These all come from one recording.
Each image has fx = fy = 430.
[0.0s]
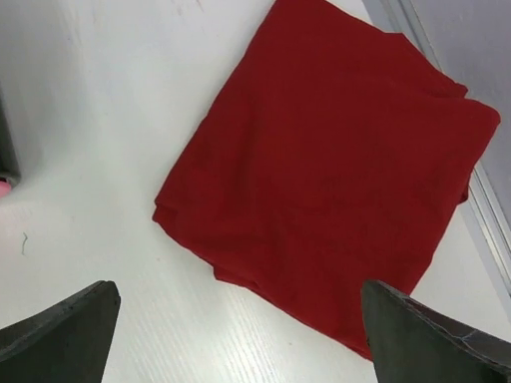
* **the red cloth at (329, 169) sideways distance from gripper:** right by 7 cm
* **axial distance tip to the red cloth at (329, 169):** 19 cm
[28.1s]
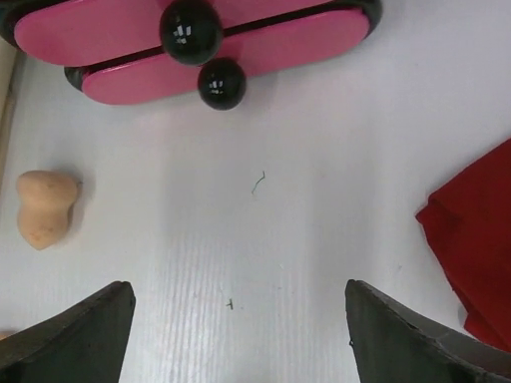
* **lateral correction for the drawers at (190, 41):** left by 2 cm
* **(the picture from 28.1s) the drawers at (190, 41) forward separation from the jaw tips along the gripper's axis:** 12 cm
